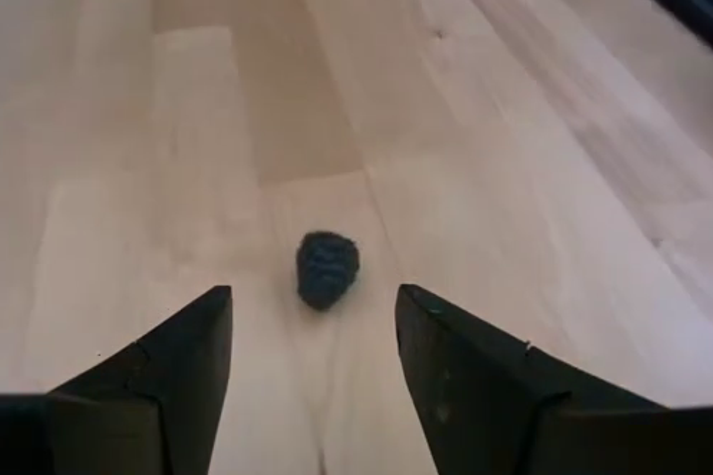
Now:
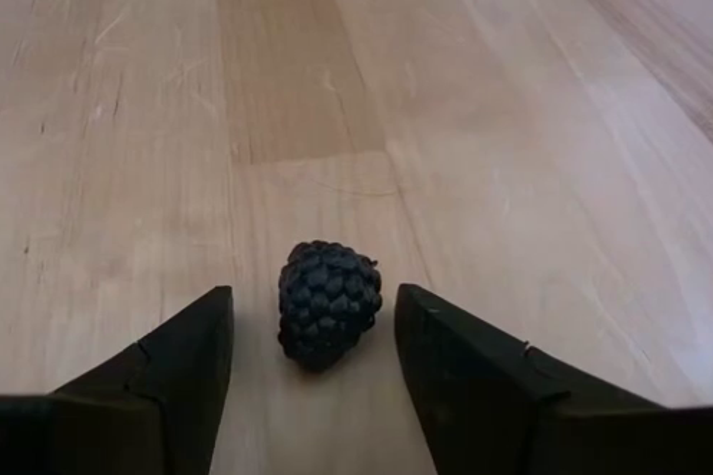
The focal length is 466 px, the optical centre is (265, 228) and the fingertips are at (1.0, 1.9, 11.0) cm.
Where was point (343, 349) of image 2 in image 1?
[337, 294]
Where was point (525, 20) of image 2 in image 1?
[464, 68]
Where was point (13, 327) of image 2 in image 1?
[127, 297]
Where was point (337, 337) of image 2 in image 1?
[332, 287]
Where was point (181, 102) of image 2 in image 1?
[221, 141]
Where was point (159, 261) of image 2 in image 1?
[216, 251]
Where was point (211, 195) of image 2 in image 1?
[246, 206]
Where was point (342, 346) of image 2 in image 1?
[336, 292]
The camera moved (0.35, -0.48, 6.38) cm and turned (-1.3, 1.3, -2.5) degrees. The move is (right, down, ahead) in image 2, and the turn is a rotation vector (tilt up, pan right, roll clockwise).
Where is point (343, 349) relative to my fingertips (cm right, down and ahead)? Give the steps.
In image 1: (337, 294)
Lens distortion: small
With the camera's turn undone = (337, 294) rotated by (1.3, -1.3, 2.5) degrees = (323, 286)
Shift in y = 286 - 349 = -63 px
Pixels from centre = 286 - 228 = 58 px
Depth = (focal length × move down - pixels from centre × move ahead) / shift = (466 × (-0.48) - 58 × 6.38) / (-63) = (-223.68 - 370.04) / (-63) = -593.72 / (-63) = 9.4 cm
Right of the camera = (x - centre x) × depth / focal length = (343 - 265) × 9.4 / 466 = 1.6 cm
Down from the camera = (y - centre y) × depth / focal length = (349 - 228) × 9.4 / 466 = 2.4 cm
Offset = (right, down, depth) - fingertips = (1.6, 2.4, 9.4) - (1.0, 1.9, 11.0) = (0.6, 0.5, -1.6) cm
If I closed now, would that point be between the fingertips? yes
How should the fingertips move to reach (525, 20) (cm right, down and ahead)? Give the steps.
In image 1: (464, 68)
Lens distortion: small
With the camera's turn undone = (464, 68) rotated by (1.3, -1.3, 2.5) degrees = (460, 66)
Shift in x = 460 - 525 = -65 px
Pixels from centre = 460 - 265 = 195 px
Depth = (focal length × move right - pixels from centre × move ahead) / shift = (466 × 0.35 - 195 × 6.38) / (-65) = (163.1 - 1244.1) / (-65) = -1081 / (-65) = 16.6 cm
Right of the camera ≈ 9.4 cm
Down from the camera ≈ -7.5 cm
Offset = (right, down, depth) - fingertips = (9.4, -7.5, 16.6) - (1.0, 1.9, 11.0) = (8.4, -9.4, 5.6) cm
If I closed now, would that point be between the fingertips? no
